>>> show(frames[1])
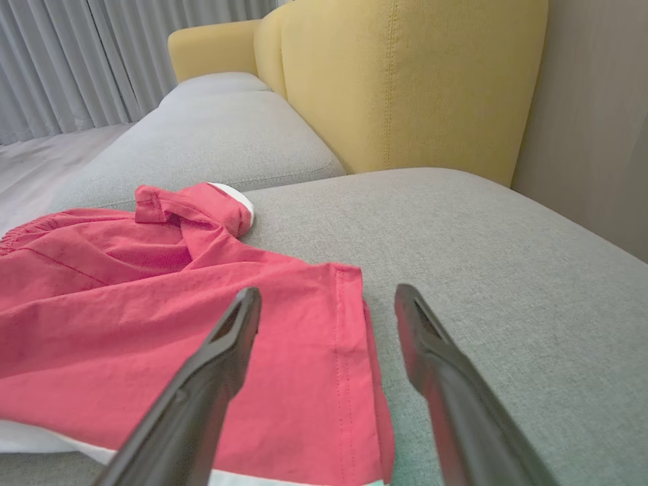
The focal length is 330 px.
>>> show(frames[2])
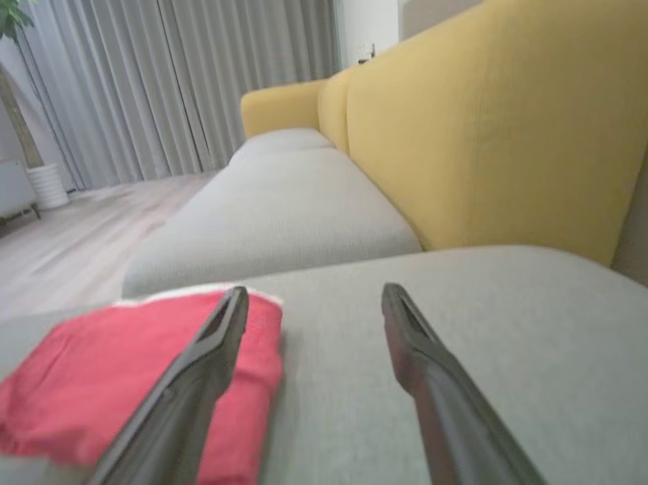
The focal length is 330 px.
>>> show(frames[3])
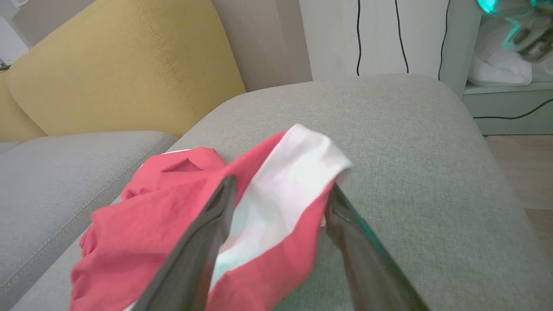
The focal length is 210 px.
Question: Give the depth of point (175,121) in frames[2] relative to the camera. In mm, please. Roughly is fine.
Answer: 3326 millimetres

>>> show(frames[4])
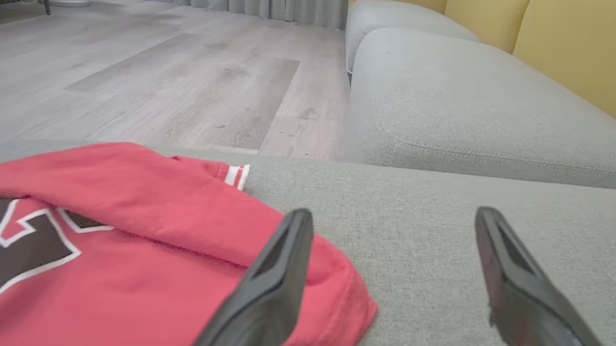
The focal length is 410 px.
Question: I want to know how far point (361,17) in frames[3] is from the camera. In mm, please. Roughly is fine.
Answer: 738 millimetres

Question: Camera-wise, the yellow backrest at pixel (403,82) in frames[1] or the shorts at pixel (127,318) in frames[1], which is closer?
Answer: the shorts

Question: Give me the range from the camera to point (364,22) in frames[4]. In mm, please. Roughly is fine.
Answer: 1764 millimetres

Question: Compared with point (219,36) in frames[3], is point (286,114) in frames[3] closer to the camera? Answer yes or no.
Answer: yes

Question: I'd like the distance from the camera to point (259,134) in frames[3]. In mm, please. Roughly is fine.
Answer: 319 millimetres

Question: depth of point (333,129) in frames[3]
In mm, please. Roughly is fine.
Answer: 287 millimetres

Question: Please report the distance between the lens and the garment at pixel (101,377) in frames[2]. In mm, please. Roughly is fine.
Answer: 190 millimetres

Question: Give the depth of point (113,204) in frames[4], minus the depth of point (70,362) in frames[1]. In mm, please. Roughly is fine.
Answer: 57 millimetres

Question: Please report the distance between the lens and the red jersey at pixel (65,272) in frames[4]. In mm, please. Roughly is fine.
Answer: 208 millimetres

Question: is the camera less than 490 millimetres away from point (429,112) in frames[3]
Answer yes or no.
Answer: yes

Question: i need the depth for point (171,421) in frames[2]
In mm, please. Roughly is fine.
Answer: 62 millimetres

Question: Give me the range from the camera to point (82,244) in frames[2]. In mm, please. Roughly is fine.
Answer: 1812 millimetres

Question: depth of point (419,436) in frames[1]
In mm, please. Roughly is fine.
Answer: 155 millimetres

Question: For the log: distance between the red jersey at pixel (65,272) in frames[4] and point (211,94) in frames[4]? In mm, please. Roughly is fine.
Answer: 1534 millimetres

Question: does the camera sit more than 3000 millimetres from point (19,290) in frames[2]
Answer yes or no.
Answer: no

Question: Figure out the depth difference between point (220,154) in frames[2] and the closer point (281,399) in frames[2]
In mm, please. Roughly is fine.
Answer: 3257 millimetres

